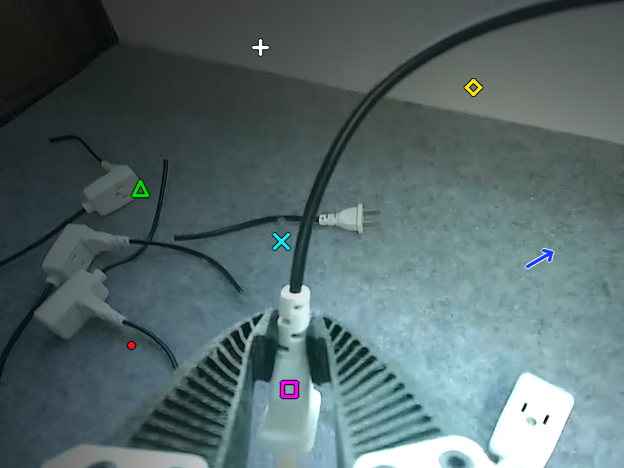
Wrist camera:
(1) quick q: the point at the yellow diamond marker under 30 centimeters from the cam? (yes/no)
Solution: No.
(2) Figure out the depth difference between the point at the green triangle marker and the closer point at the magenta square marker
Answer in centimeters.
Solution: 30.8
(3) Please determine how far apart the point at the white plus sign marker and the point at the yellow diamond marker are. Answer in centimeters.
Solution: 27.0
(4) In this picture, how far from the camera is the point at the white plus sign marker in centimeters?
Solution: 55.4
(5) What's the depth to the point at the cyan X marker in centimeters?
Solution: 37.7
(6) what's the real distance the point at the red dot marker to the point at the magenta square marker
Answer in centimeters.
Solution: 25.2
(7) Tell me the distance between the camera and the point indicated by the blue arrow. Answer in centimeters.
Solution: 33.4
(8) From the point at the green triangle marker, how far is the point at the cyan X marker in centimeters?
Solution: 16.3
